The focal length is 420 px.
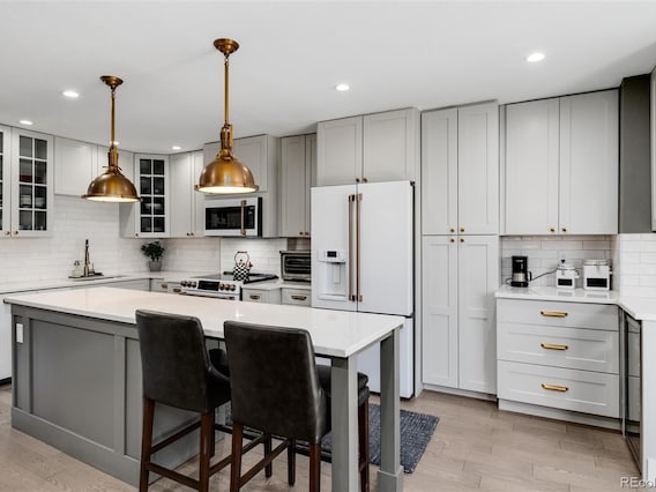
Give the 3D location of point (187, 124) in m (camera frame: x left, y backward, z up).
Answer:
(1.38, -4.13, 1.20)

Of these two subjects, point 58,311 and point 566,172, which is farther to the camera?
point 566,172

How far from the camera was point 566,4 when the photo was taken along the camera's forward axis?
6.80 ft

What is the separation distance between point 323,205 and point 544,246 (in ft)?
6.49

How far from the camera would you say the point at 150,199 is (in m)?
5.49

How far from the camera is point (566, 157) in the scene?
3351 mm

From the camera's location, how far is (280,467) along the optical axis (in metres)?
2.55

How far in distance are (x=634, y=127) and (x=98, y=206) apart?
5.68 metres

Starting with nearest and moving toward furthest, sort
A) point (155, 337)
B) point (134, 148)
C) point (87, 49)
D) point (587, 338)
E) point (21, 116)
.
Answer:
point (155, 337) < point (87, 49) < point (587, 338) < point (21, 116) < point (134, 148)

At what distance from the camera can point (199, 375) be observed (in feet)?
6.57

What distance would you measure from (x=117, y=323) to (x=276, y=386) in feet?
4.09

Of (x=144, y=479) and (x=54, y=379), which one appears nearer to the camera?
(x=144, y=479)

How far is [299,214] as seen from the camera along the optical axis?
14.9 feet

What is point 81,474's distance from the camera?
2.47m

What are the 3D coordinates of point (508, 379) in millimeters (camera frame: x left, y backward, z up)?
(-1403, -3284, -1036)

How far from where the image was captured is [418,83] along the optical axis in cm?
309

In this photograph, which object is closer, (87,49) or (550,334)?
(87,49)

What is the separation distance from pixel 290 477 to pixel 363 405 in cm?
64

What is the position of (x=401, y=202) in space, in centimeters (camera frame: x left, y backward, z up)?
(-61, -349, 36)

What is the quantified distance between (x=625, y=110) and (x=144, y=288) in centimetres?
525

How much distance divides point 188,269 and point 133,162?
1576 millimetres

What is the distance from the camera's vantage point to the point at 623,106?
307 centimetres

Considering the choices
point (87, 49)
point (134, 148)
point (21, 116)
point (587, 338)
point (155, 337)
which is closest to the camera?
point (155, 337)
